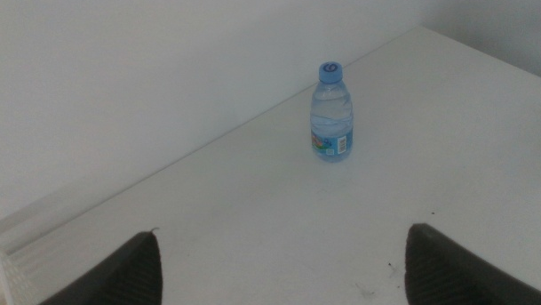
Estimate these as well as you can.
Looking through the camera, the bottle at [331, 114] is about 56.7 cm away.
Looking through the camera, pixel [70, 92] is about 52.8 cm away.
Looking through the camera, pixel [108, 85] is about 55.3 cm away.
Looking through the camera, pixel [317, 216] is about 57.6 cm away.
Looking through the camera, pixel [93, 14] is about 49.1 cm away.
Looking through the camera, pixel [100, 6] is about 49.1 cm away.
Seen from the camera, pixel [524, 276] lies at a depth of 47.4 cm.
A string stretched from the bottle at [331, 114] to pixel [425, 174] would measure 17.1 cm.
